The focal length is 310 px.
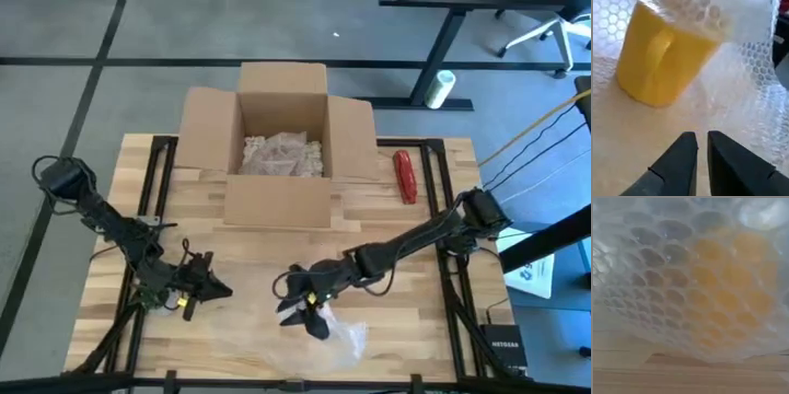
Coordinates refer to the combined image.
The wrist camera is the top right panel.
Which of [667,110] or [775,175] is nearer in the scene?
[775,175]

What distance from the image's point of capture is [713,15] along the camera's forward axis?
0.237 m

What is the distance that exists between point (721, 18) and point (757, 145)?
6.17 inches

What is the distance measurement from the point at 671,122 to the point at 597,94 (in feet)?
0.251

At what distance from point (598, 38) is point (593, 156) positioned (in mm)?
171

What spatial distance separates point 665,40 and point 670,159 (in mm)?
181

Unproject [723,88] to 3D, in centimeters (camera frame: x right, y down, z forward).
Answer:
(4.1, -1.2, 40.6)

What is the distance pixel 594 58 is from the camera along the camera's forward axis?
319mm

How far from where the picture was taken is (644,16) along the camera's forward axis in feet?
0.837

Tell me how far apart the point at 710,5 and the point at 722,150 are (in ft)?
0.545

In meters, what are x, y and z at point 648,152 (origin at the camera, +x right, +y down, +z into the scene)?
(-0.036, 0.045, 0.257)

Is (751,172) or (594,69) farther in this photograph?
(594,69)

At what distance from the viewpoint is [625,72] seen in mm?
292

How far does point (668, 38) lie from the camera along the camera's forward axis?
251 millimetres

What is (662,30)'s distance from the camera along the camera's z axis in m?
0.250

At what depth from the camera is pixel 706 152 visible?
9.8cm

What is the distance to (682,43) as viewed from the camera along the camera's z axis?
0.846ft

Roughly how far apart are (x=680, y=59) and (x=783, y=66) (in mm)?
2724

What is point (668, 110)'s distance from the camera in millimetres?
315

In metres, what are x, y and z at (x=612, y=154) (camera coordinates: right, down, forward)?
(-0.061, 0.044, 0.237)
